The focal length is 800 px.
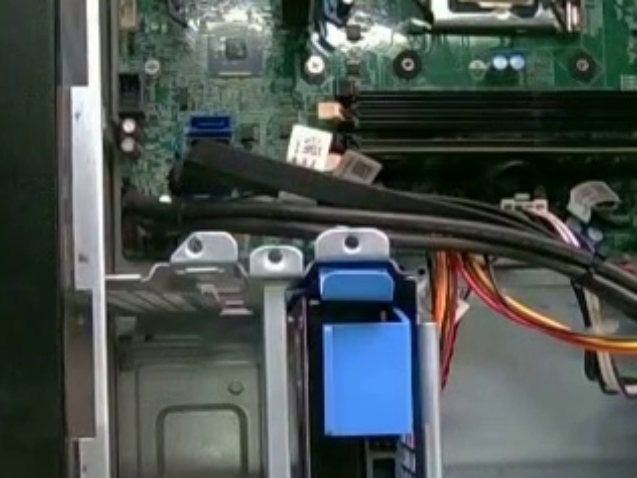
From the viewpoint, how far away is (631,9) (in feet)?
1.163

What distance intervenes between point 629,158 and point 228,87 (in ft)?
0.532

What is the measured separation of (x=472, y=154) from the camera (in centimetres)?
31.0

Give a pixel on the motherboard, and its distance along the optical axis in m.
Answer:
[353, 9], 0.344 m

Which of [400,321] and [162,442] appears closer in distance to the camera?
[400,321]

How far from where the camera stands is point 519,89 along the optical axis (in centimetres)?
34.4

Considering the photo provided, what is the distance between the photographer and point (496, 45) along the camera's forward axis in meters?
0.347

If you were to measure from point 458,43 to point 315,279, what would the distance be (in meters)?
0.189

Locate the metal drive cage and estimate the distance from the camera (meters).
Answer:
(214,452), 0.326 meters

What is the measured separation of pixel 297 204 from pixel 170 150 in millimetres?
91

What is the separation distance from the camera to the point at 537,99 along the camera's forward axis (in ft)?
1.110

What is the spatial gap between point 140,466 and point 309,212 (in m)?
0.140

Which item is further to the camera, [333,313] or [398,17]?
[398,17]

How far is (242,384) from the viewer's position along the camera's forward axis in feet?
1.087

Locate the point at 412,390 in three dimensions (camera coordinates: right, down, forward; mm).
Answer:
(23, 37, 193)

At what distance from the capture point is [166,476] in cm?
32.3

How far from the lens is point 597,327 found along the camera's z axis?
28.1 cm

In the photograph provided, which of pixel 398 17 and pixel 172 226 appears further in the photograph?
pixel 398 17

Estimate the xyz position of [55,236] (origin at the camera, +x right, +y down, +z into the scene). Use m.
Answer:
(-0.055, 0.000, 0.166)
